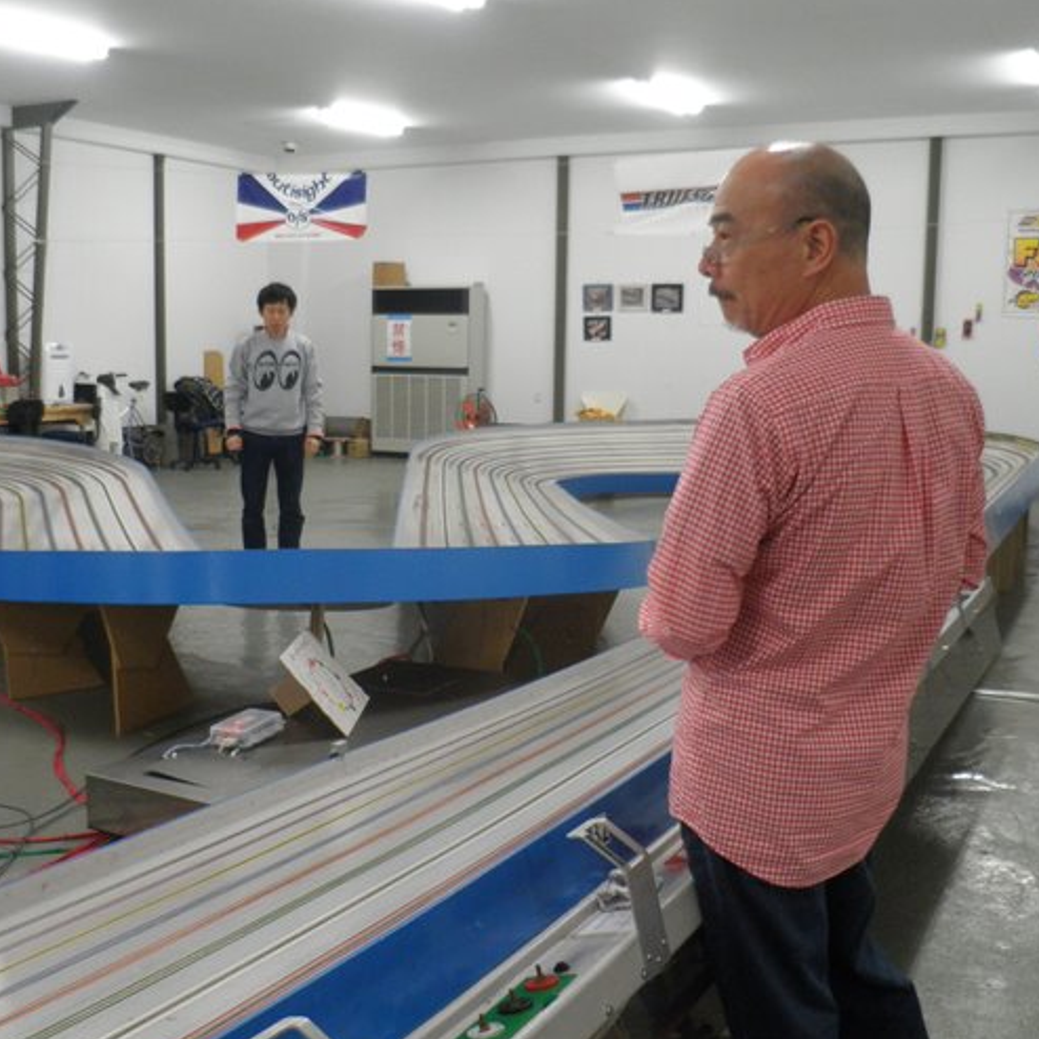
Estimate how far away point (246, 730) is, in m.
4.236
